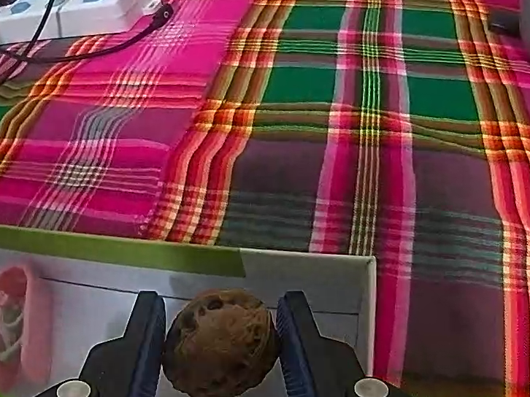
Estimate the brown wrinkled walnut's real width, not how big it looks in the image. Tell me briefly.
Around 1.1 in across.

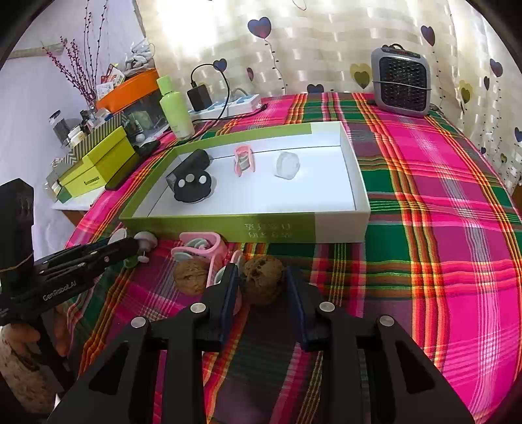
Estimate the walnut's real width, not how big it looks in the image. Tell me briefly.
Around 0.9 in across.

